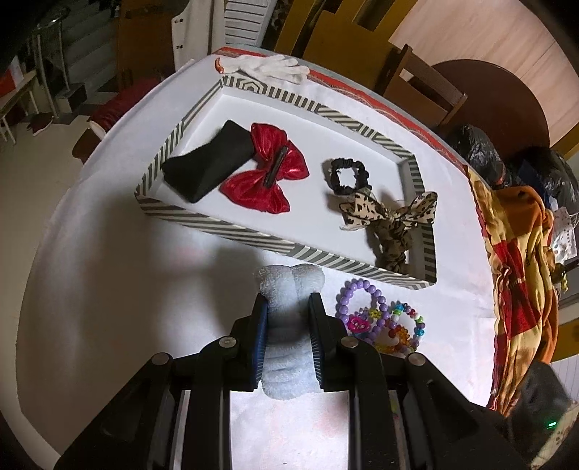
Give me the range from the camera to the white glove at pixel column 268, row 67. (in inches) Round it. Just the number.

13

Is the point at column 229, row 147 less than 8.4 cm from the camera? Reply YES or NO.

NO

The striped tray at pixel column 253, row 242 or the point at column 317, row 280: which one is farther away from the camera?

striped tray at pixel column 253, row 242

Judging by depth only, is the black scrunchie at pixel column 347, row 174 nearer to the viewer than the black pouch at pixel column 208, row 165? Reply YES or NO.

NO

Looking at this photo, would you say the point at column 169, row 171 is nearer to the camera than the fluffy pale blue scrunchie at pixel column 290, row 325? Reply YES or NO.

NO

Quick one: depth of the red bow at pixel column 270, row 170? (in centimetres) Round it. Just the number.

22

